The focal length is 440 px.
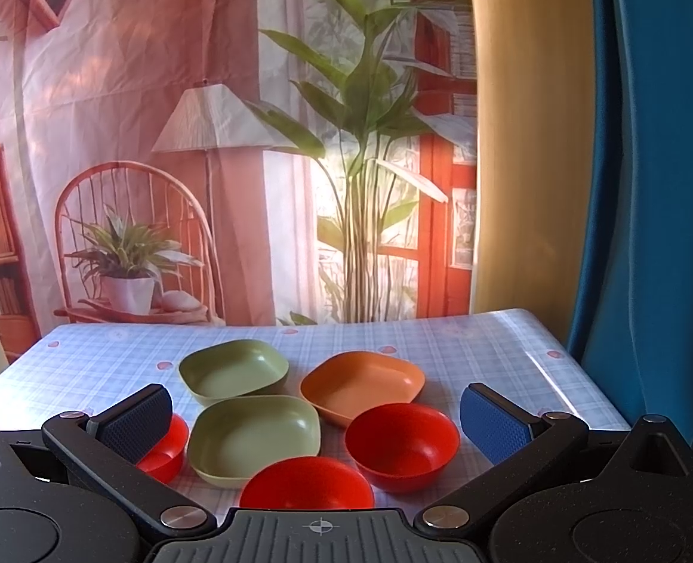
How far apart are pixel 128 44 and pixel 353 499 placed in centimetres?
87.0

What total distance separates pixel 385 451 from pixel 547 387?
26.5cm

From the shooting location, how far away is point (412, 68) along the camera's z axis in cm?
71.9

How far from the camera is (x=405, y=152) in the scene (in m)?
0.773

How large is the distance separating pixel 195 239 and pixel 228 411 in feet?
1.452

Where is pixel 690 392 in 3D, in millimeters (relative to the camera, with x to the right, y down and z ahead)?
(375, 117, 369)

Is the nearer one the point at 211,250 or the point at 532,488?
the point at 532,488

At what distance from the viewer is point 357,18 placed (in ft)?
2.272

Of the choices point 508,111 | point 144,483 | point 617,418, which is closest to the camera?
point 144,483

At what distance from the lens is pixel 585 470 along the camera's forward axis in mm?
78

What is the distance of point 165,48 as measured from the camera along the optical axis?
2.374ft

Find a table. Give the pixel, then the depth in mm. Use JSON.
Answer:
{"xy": [486, 342], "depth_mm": 713}

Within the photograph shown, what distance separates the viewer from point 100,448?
0.071 meters

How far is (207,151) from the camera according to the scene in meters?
0.793

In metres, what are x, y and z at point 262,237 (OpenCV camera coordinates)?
(-0.160, -0.086, 0.853)

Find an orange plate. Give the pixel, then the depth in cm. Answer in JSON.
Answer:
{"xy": [362, 386], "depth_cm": 60.5}

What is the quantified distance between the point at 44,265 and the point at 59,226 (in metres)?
0.126

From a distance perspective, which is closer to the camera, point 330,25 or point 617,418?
point 617,418

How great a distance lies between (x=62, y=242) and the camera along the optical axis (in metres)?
0.888
